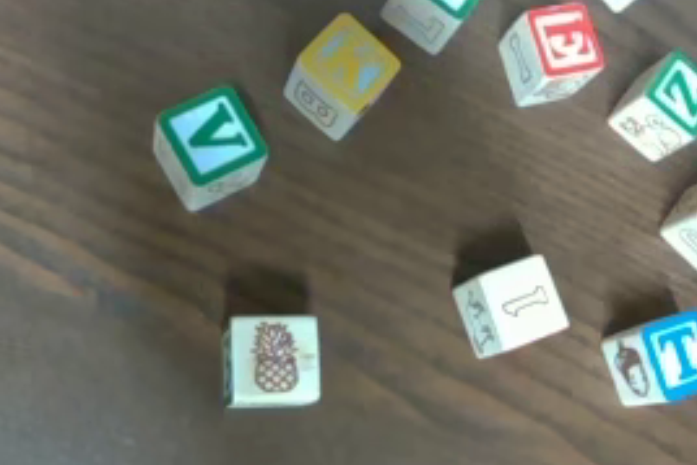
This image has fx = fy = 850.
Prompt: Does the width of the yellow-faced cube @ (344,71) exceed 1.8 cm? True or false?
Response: true

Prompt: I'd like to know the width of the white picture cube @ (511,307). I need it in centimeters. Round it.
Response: 4

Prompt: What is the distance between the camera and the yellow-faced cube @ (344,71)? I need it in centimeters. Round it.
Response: 32

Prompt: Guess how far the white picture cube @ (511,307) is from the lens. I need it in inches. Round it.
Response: 13

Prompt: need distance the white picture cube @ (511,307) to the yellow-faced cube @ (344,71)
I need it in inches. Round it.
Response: 4

